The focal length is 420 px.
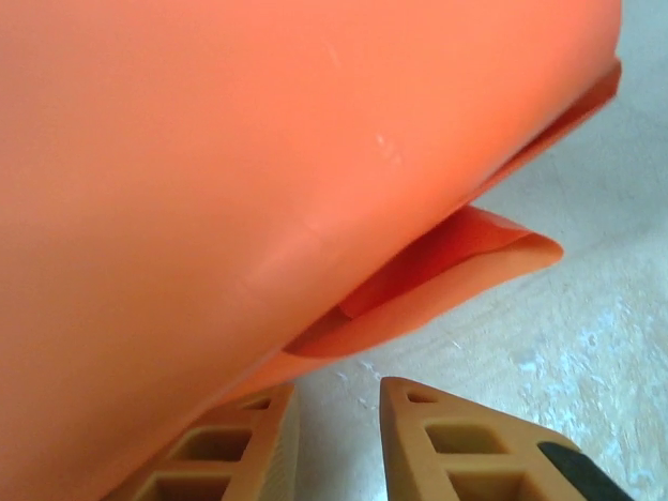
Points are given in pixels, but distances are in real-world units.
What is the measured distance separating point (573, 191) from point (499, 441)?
0.453 ft

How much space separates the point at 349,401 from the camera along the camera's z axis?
0.387 feet

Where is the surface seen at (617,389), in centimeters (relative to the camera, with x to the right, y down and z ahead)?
(10.0, 4.9, 14.7)

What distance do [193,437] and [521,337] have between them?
113 millimetres

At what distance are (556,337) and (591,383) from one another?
20 mm

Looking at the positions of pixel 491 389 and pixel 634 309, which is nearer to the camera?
pixel 491 389

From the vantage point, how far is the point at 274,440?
0.07 metres

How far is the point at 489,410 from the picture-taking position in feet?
0.24

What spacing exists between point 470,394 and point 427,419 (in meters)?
0.07

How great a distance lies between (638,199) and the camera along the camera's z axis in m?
0.18

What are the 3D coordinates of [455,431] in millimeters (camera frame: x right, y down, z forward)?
(21, 31, 72)

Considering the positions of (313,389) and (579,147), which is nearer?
(313,389)

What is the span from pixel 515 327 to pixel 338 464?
0.244 feet

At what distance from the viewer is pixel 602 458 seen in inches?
5.39

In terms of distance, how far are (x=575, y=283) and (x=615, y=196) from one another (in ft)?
0.17

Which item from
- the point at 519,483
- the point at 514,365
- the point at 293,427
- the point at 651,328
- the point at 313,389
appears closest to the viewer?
the point at 519,483

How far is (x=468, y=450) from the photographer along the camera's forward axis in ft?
0.24

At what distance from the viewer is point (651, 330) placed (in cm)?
16.0

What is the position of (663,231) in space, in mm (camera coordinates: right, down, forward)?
(143, -8, 179)

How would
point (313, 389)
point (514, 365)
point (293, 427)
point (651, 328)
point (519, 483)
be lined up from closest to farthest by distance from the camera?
point (519, 483), point (293, 427), point (313, 389), point (514, 365), point (651, 328)

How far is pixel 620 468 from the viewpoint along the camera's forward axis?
138 mm

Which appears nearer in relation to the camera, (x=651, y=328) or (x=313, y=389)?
(x=313, y=389)

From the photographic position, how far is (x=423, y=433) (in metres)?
0.07
